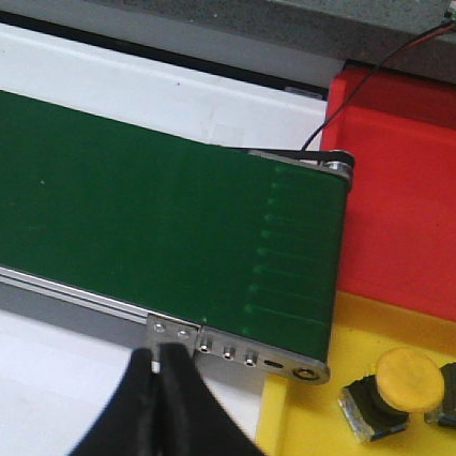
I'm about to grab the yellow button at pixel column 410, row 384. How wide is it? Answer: approx. 3.8 cm
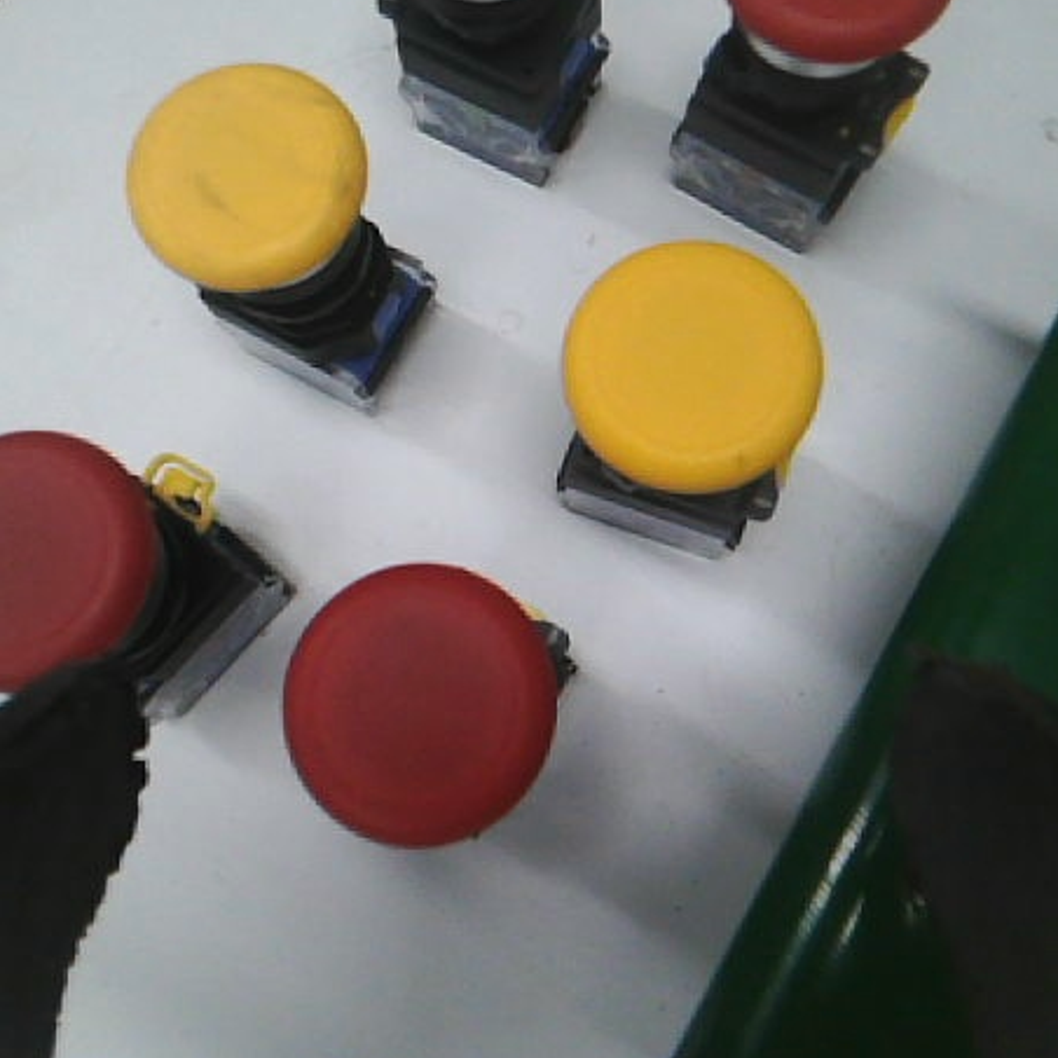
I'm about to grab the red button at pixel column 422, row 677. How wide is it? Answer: approx. 3.8 cm
